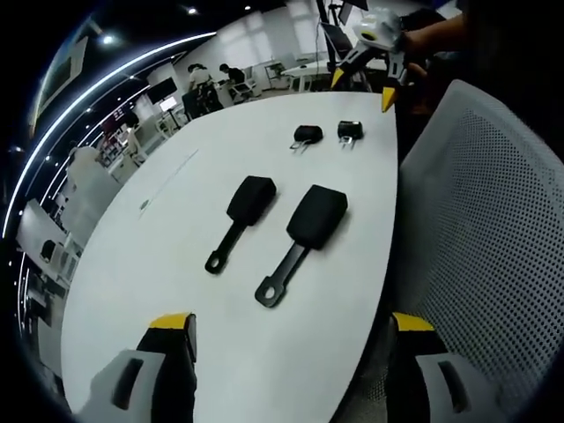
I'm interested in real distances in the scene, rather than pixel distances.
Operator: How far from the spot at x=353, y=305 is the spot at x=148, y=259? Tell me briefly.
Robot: It comes to 36.1 cm.
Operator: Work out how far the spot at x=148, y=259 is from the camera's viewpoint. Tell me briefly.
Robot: 28.4 cm, roughly.
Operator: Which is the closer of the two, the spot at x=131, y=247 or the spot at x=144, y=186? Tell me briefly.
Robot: The spot at x=131, y=247.
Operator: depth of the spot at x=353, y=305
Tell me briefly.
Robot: The camera is 17.3 cm from the spot at x=353, y=305.
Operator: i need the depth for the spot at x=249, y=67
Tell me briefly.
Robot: Approximately 283.9 cm.
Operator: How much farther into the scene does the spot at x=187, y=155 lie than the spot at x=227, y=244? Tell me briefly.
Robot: Looks like 25.5 cm.
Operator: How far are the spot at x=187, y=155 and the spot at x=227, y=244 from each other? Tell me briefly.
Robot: ~43.2 cm
